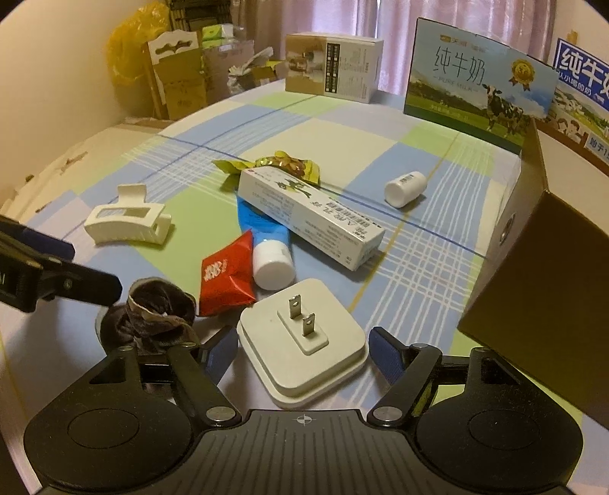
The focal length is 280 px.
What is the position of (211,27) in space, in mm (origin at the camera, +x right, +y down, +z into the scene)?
(-466, -1179, 995)

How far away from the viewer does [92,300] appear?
12.0cm

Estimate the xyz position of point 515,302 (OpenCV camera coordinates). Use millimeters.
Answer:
(126, 23, 135)

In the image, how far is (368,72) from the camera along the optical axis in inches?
17.47

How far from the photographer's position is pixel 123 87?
110.5 cm

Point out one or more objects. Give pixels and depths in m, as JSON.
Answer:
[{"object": "red snack packet", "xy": [225, 277], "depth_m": 0.172}, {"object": "open brown box", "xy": [533, 274], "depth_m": 0.118}, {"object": "white plug adapter", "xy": [281, 342], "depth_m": 0.130}, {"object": "small white bottle", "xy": [405, 188], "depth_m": 0.253}, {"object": "blue tube", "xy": [266, 243], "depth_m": 0.194}, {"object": "long white carton", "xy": [308, 213], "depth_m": 0.208}]

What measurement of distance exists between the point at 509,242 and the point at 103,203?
1.284 ft

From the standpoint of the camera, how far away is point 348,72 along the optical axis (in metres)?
0.456

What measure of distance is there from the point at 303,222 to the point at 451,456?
189 mm

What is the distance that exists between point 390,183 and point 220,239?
0.167m

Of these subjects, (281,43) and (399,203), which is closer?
(399,203)

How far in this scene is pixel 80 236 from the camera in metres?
0.236

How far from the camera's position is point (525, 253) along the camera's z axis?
116 millimetres

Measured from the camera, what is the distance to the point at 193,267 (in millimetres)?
215

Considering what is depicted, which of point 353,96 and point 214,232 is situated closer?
point 214,232

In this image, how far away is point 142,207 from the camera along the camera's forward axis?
0.729ft

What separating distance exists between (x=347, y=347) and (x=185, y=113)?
130.0 cm

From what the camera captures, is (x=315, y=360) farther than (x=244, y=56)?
No
